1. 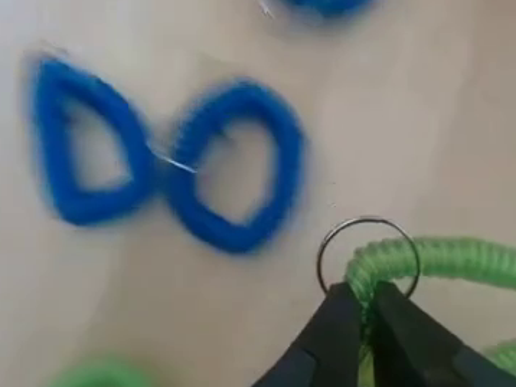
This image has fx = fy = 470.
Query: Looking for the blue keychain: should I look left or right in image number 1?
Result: left
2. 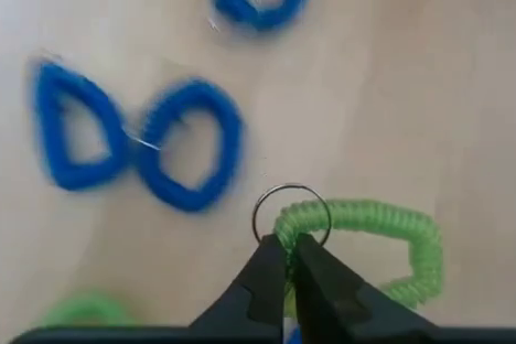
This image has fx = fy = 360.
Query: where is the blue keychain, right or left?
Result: left
